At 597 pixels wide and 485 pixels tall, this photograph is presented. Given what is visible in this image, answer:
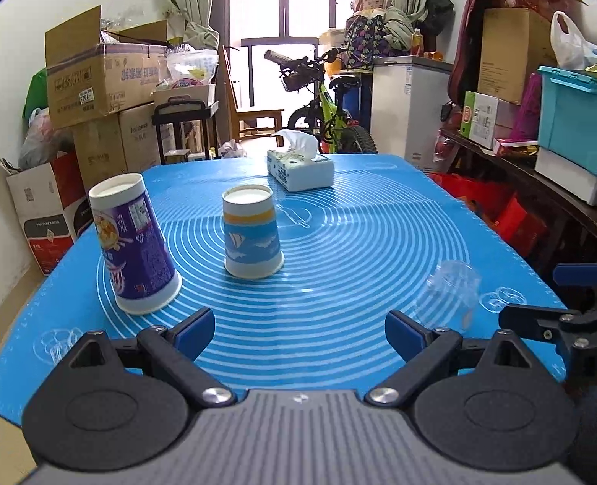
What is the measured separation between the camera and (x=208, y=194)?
0.51 m

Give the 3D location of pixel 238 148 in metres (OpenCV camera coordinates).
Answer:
(-0.410, -0.636, 1.840)

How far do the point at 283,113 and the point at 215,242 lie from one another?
1775 mm

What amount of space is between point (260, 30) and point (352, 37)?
1.32 m

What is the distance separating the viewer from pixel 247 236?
0.28 metres

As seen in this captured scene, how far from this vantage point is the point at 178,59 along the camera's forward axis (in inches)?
31.14

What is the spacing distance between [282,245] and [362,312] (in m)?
0.14

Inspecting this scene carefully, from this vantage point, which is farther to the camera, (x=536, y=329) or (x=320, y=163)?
(x=320, y=163)

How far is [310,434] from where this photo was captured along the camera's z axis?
47mm

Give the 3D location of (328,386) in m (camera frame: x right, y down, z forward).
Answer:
(0.022, 0.107, 0.194)

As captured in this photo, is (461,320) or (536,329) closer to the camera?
(536,329)

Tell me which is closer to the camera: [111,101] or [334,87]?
[111,101]

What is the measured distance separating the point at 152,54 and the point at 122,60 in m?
0.21

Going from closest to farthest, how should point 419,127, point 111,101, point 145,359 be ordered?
point 145,359 → point 111,101 → point 419,127

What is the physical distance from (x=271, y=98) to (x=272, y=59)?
176.4cm

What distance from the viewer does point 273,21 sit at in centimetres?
239.4

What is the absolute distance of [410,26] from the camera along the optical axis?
4.747 ft

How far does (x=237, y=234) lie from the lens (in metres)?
0.28

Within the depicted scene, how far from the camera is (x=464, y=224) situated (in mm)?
406

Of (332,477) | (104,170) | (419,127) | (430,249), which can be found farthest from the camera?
(419,127)

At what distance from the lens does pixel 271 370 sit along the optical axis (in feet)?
0.68

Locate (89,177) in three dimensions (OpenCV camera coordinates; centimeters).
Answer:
(-76.3, -23.6, 81.5)

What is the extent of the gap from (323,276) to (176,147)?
3.759 ft
